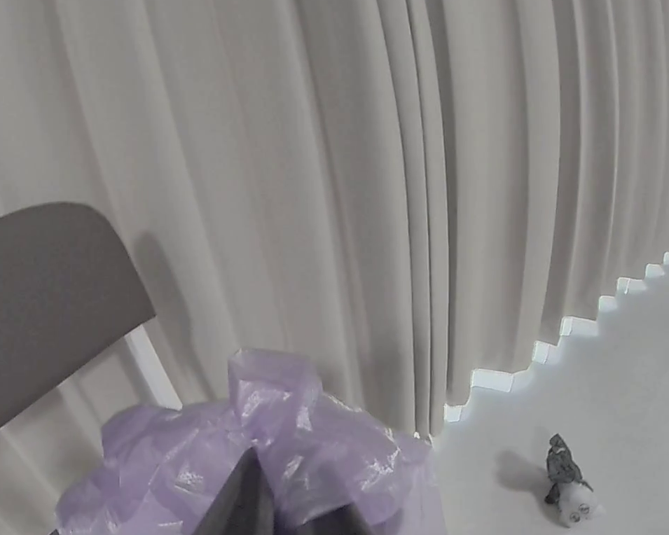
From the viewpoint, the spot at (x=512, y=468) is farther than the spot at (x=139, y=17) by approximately 452 millimeters.
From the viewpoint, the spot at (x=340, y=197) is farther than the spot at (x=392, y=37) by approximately 155 millimeters.
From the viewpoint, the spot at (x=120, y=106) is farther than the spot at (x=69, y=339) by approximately 68 millimeters.
